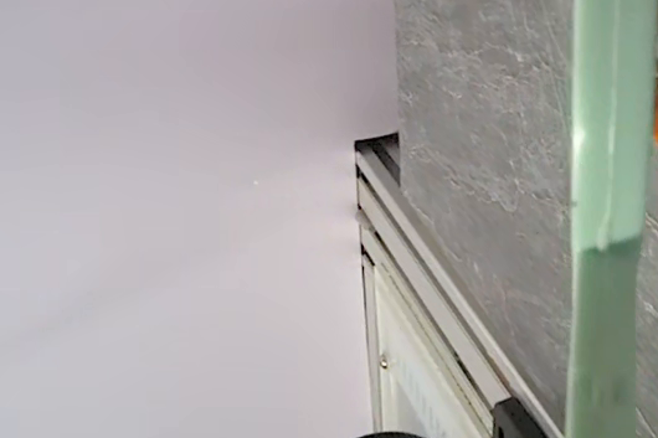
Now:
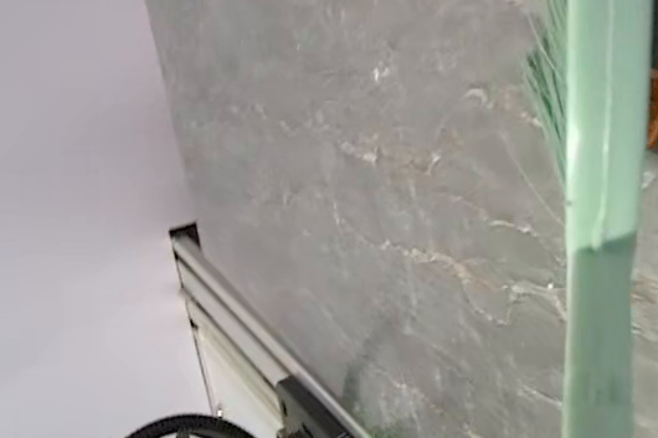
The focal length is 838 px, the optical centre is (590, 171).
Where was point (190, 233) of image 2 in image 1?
[380, 151]
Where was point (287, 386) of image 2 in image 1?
[507, 408]
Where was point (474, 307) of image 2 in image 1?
out of view
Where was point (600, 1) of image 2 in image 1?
moved
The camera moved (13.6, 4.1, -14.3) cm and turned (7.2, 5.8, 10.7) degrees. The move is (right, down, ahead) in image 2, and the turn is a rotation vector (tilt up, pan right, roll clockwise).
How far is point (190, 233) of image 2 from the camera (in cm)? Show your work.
Same point in image 1: (380, 151)
Lens distortion: small
With the camera's turn undone = (380, 151) rotated by (-7.2, -5.8, -10.7) degrees = (295, 306)
Parallax in x = 295 − 190 = 105 px
Pixels from centre = 295 − 590 = -295 px
Depth = (focal length × move right − pixels from centre × move ahead) / parallax = (838 × 13.6 − (-295) × (-14.3)) / 105 = (11396.8 − 4218.5) / 105 = 7178.3 / 105 = 68.4 cm
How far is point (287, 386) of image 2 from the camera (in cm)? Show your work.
Same point in image 1: (507, 408)
Lens distortion: small, but non-square pixels can throw off triangulation
Estimated depth ≈ 51.4 cm
